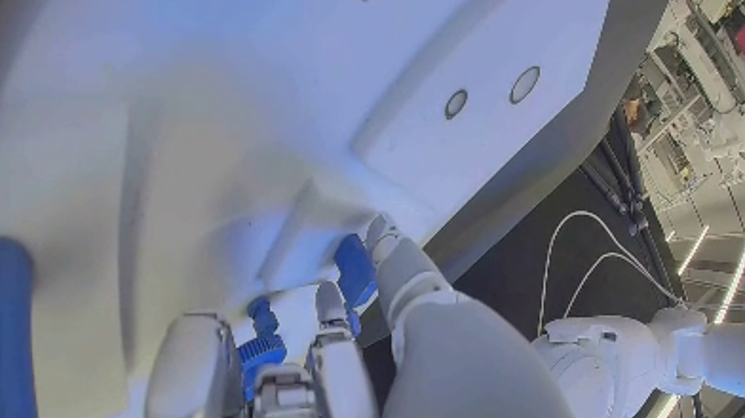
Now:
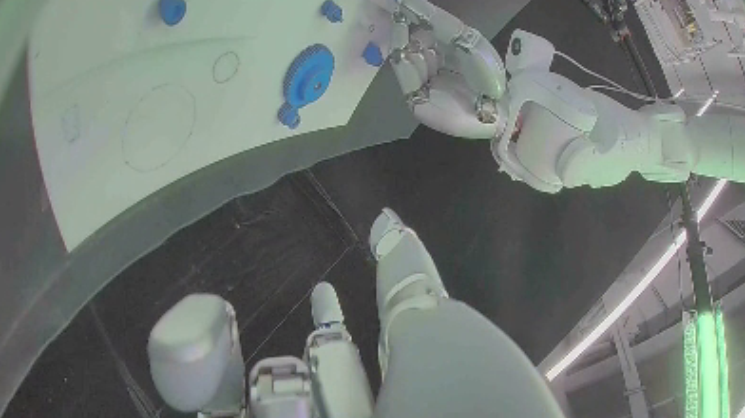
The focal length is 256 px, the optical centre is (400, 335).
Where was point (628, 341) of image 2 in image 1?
out of view
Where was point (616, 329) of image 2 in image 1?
out of view
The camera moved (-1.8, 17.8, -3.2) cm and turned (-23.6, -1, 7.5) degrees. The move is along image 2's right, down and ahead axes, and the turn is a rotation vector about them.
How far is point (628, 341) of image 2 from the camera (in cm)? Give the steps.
Same point in image 1: out of view, so can't triangulate
Depth: about 214.2 cm
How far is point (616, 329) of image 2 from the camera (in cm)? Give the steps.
Same point in image 1: out of view, so can't triangulate
Depth: about 227.7 cm
